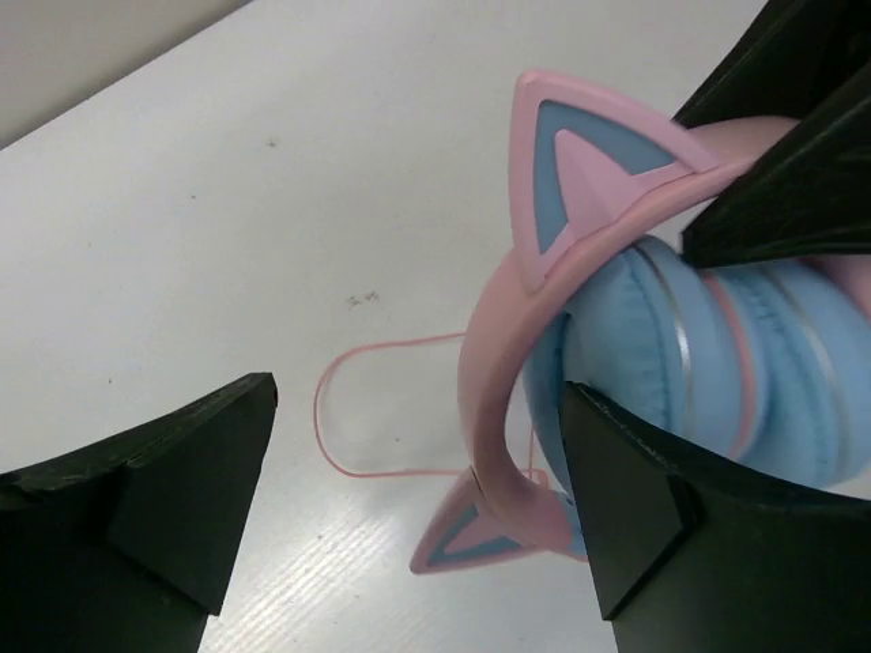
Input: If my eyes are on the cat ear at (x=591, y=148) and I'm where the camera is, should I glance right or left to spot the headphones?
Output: Right
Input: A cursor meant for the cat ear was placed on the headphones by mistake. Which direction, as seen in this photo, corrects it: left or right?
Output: Left
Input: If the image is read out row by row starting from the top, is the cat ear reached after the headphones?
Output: No
